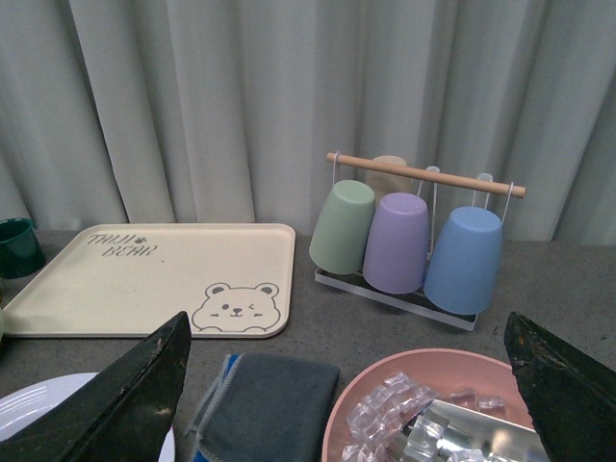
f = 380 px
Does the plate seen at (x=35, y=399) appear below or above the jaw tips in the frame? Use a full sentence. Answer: The plate seen at (x=35, y=399) appears below the jaw tips in the frame.
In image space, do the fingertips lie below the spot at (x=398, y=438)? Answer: No.
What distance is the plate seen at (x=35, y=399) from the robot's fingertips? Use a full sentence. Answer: From the end effector fingertips to the plate seen at (x=35, y=399) it is 42.8 cm.
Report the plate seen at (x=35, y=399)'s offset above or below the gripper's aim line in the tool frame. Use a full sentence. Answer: The up/down move of the end effector in its own frame that lines it up with the plate seen at (x=35, y=399) is 26.8 cm down.
